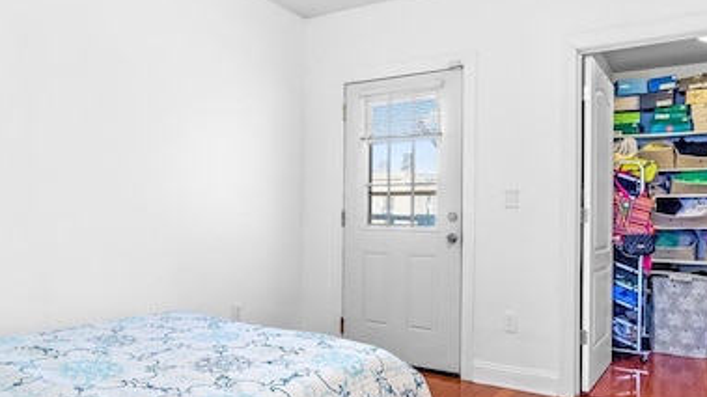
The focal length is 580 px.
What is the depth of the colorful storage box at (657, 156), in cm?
452.1
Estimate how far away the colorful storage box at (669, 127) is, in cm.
449.6
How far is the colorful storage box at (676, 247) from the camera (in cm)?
459.8
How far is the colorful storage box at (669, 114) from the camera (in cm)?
447.9
